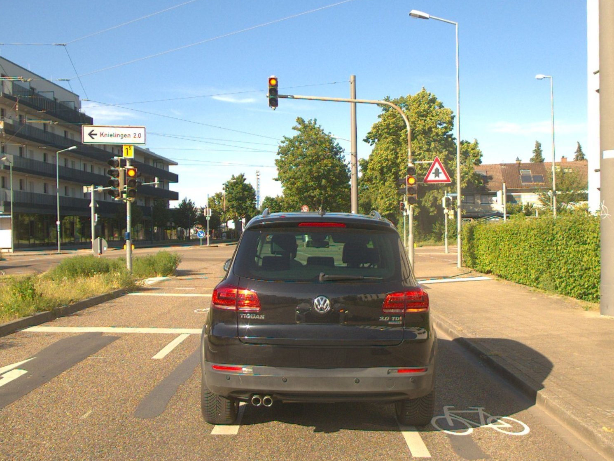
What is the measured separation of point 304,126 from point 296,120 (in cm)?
156

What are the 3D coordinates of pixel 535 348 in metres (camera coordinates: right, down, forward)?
(2.81, 1.38, 8.07)

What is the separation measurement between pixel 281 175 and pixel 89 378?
2425 inches

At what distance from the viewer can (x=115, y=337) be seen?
951 centimetres

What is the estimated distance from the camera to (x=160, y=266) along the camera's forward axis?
71.4 feet

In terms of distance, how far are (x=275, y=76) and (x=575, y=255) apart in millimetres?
10074

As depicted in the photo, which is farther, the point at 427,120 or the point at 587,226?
the point at 427,120

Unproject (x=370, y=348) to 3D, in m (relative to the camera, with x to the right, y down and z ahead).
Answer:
(0.45, 0.79, 4.64)

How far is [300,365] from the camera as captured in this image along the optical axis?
15.3 ft

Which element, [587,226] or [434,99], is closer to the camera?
[587,226]

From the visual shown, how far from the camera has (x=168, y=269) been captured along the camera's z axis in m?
21.8

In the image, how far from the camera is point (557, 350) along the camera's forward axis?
782cm

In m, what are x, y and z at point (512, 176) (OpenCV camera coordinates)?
(23.06, -5.76, 73.55)

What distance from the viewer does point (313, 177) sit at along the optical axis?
6734 cm

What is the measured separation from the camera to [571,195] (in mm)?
60365

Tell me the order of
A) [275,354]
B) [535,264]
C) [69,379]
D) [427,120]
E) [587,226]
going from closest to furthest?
[275,354] → [69,379] → [587,226] → [535,264] → [427,120]

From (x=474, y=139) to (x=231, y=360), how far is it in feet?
159

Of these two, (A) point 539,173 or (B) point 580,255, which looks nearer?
(B) point 580,255

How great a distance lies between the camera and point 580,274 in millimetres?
12978

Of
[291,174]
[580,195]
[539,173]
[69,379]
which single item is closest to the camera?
[69,379]

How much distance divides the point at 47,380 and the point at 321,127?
63365 millimetres

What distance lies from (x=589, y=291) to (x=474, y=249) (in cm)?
868

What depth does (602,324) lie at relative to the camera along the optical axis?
9623 millimetres
